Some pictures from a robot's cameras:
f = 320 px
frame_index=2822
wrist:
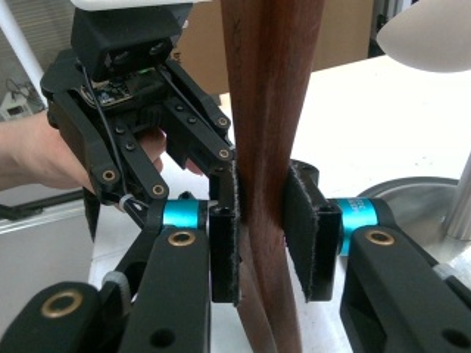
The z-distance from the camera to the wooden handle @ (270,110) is 77 mm.
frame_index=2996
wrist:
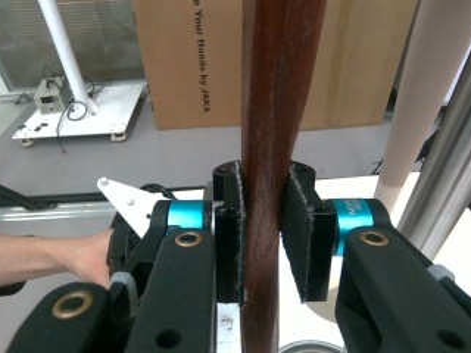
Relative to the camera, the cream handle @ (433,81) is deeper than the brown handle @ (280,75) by 68 mm.
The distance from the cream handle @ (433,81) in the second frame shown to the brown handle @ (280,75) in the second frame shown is 104 mm.
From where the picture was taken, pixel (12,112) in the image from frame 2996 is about 2261 mm away.
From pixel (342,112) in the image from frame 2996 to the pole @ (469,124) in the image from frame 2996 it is 1944 mm.
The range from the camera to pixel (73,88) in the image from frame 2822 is 158 mm.
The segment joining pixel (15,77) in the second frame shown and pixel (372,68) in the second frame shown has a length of 2589 mm.
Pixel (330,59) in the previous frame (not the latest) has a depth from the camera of 1837 mm.
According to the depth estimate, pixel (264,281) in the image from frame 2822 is 99 mm from the camera.
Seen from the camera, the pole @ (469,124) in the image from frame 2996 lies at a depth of 102 mm.
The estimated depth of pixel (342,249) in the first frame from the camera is 77 mm.
